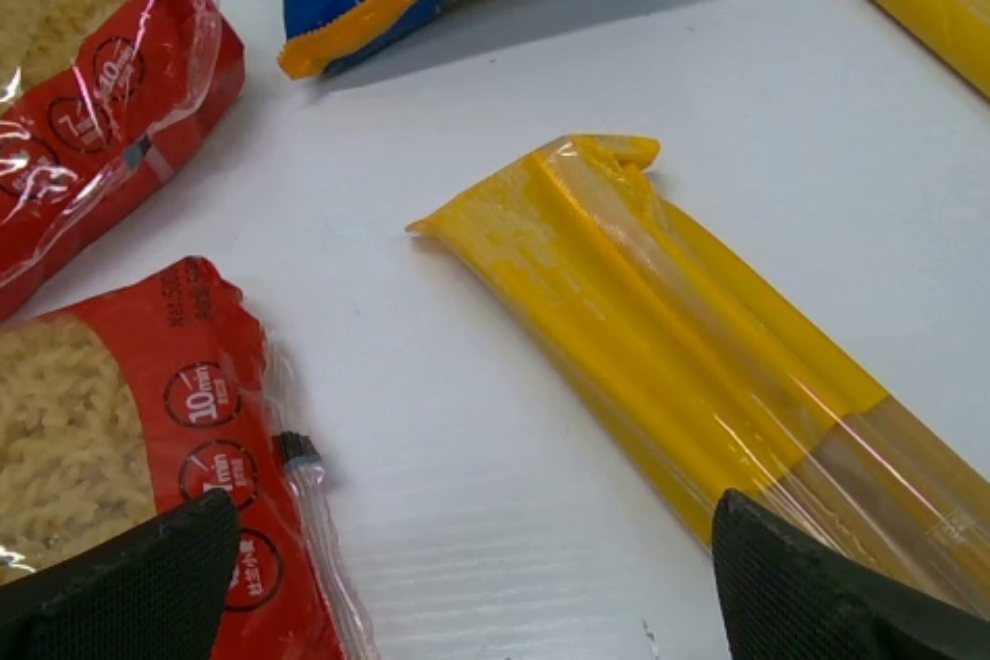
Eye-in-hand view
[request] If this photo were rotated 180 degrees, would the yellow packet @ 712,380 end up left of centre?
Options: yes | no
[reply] yes
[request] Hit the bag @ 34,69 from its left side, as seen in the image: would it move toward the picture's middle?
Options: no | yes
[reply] yes
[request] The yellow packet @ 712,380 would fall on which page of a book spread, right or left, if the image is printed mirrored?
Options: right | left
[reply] left
